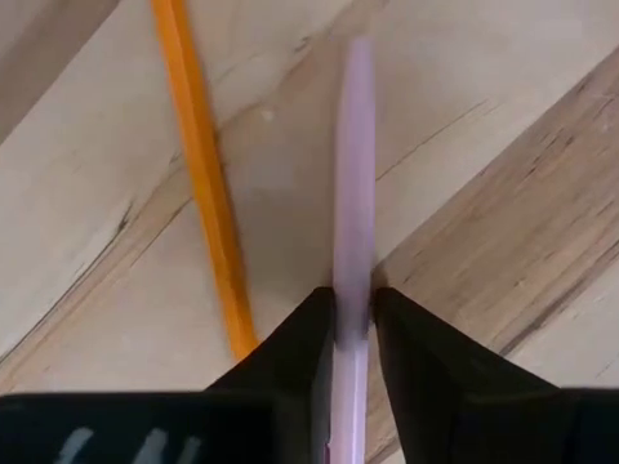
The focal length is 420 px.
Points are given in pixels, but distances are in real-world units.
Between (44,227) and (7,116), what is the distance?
28 millimetres

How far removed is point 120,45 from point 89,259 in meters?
0.05

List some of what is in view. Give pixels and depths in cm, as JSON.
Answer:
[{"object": "orange pencil", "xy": [203, 181], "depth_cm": 10.1}]

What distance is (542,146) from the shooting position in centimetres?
9.9

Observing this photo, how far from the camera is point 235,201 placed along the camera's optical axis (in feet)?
0.34

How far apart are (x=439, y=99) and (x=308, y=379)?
71 mm

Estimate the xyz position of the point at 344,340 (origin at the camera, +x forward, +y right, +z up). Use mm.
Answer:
(107, 9, -28)

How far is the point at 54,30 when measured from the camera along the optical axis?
0.10m

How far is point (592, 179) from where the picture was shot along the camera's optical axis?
100 millimetres

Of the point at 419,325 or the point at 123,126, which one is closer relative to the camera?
the point at 419,325

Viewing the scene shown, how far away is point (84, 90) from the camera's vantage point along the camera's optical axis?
102 mm

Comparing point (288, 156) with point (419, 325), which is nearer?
point (419, 325)

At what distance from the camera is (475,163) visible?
0.10m

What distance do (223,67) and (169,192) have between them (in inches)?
1.30

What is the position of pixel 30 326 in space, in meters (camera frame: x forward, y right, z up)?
(0.115, -0.076, -0.026)

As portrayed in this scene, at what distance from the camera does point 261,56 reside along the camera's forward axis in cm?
9.8

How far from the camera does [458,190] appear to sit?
10.2cm
